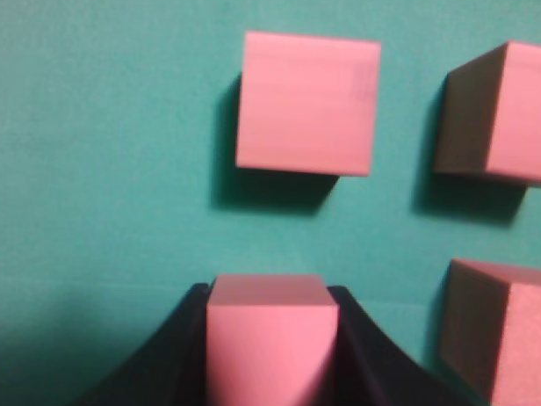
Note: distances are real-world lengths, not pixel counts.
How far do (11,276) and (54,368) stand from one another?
2.9cm

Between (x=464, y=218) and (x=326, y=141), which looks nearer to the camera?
(x=326, y=141)

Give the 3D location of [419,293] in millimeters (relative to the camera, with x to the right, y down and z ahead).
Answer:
(44, 27, 129)

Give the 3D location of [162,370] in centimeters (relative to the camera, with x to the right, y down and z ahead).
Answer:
(-1.9, 3.0, 7.8)

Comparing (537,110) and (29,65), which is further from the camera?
(29,65)

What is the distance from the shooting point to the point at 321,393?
10.0cm

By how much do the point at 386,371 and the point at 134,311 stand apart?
7.6 cm

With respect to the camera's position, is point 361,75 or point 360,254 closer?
point 361,75

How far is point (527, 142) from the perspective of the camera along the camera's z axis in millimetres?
99

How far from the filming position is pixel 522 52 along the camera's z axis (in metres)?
0.096

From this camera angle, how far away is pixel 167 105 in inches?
4.77

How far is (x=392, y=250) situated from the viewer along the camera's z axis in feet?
0.417

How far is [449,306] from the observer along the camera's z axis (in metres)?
0.124

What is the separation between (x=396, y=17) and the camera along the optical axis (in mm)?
121

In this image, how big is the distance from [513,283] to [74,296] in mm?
114

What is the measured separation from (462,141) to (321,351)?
63 millimetres

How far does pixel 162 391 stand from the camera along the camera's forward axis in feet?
0.238

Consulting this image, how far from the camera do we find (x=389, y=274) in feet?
0.419

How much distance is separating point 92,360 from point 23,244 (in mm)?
39

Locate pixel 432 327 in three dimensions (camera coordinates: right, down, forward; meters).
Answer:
(0.048, 0.037, 0.129)
